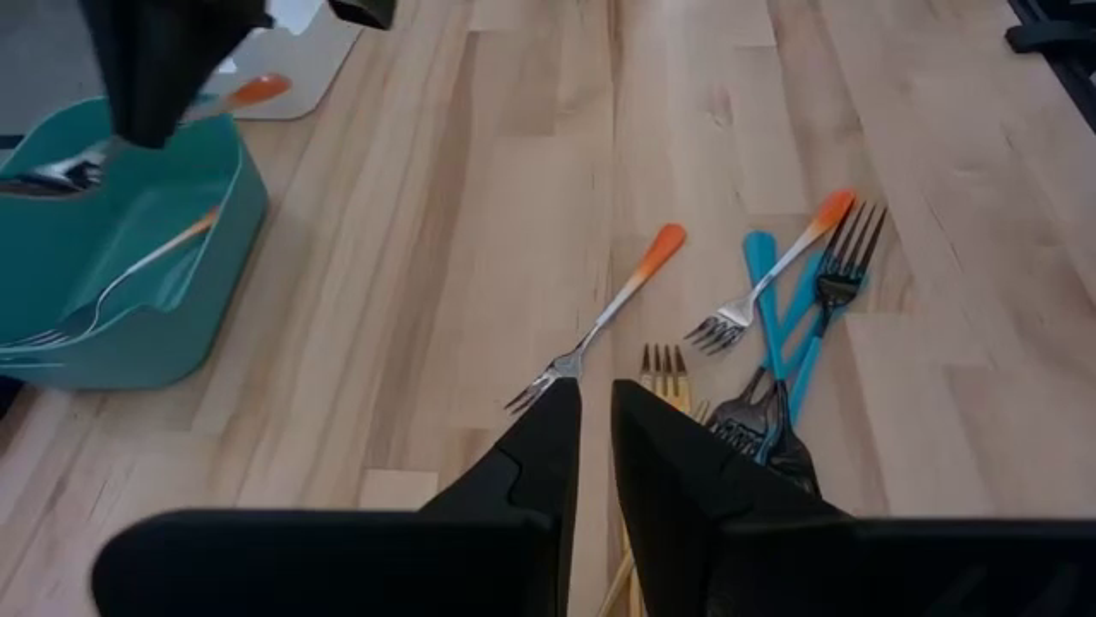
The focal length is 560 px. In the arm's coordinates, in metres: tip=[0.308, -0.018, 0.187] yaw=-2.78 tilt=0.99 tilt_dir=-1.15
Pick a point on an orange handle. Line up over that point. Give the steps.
Orange handle: pixel (189, 233)
Spot straight below the gripper: (613, 591)
Error right in the image ≈ -0.294 m
Error up in the image ≈ 0.240 m
Image right, in the arm's axes = (cos(yaw), sin(yaw)) = (cos(-2.78), sin(-2.78)) = (-0.935, -0.354)
Image up, in the arm's axes = (-sin(yaw), cos(yaw)) = (0.354, -0.935)
Move = error right × image right + error up × image up = -0.294 × (-0.935, -0.354) + 0.240 × (0.354, -0.935) = (0.360, -0.120) m
Target = tip + move = (0.308, -0.018) + (0.360, -0.120) = (0.668, -0.138) m
Distance to move = √(0.360² + (-0.120)²) = 0.379 m
Lined up to begin with (within 0.02 m)? 0.379 ≥ 0.02, so no
